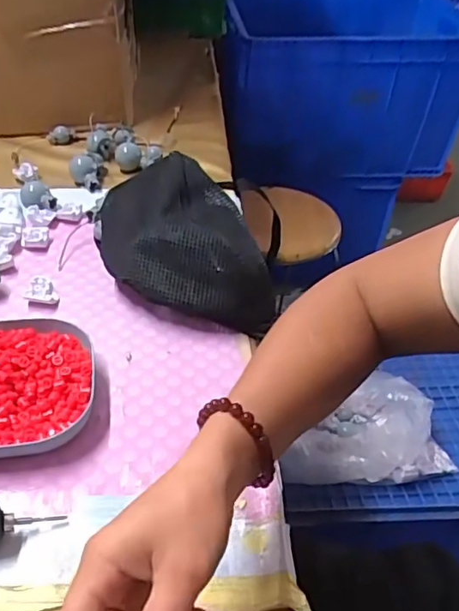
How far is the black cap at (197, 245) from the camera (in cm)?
56.7
